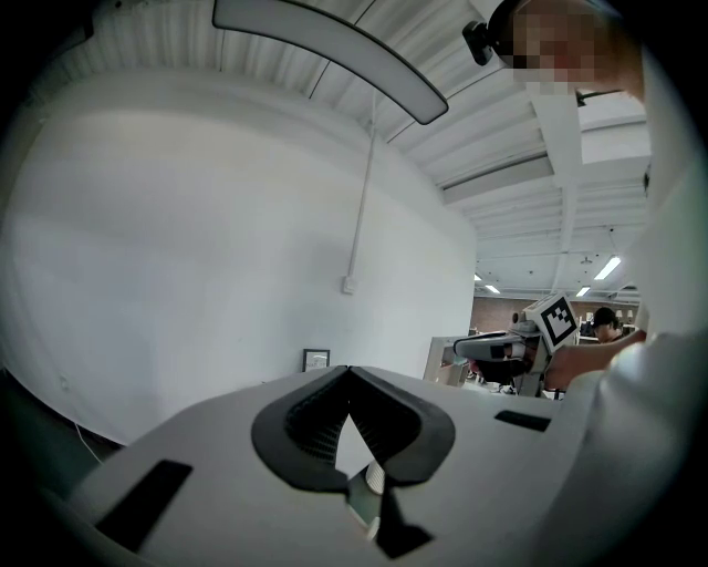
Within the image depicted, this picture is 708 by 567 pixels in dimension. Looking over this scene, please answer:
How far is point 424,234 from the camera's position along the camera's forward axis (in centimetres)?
138.9

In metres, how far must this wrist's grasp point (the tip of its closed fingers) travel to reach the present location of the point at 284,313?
0.783

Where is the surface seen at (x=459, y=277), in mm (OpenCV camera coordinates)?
(1247, -72, 1772)

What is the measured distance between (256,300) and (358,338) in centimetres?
64.4

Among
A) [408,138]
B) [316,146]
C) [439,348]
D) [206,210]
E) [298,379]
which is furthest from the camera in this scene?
[439,348]

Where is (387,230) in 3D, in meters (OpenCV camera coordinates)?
(0.247, -0.378, 1.157)

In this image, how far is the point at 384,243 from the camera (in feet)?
3.734

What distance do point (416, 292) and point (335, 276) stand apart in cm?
73.9

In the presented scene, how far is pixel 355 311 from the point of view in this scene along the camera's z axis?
1.022 m

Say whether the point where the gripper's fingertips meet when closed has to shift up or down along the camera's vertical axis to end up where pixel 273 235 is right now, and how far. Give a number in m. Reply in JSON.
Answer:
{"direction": "up", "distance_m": 0.292}

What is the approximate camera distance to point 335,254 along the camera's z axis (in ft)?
3.109

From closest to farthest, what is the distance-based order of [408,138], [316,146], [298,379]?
[298,379], [316,146], [408,138]

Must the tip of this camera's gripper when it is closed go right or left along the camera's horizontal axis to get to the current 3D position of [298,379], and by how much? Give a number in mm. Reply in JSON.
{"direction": "left", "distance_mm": 41}

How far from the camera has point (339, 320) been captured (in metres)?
0.962

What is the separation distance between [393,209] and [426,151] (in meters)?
0.712

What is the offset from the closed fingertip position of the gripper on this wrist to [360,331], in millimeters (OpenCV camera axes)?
(35, 253, 930)

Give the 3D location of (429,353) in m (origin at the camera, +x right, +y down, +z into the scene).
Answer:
(0.737, 0.679, 1.464)

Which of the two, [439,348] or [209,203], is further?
[439,348]

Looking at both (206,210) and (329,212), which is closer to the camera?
(206,210)

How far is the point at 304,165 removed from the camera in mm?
828

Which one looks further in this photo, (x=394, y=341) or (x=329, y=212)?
(x=394, y=341)

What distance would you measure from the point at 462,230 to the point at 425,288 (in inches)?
44.78

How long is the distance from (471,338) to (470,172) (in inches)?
71.20

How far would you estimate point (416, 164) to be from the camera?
4.499 ft

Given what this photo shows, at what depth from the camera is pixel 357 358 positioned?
1033 mm

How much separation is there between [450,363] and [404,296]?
1013 millimetres

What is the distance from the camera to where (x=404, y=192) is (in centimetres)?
126.1
